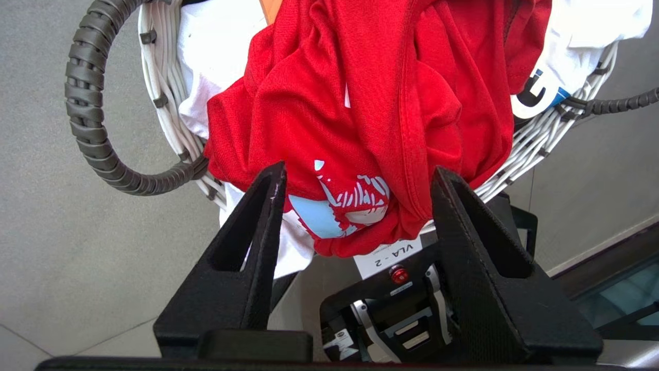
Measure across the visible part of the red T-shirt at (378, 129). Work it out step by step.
Actual size: about 19.8 cm
Edge pixels: (209, 129), (513, 129)
Size in the image = 513 - 209 = 304 px
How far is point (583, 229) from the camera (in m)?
1.046
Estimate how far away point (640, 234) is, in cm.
109.1
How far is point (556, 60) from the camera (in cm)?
27.9
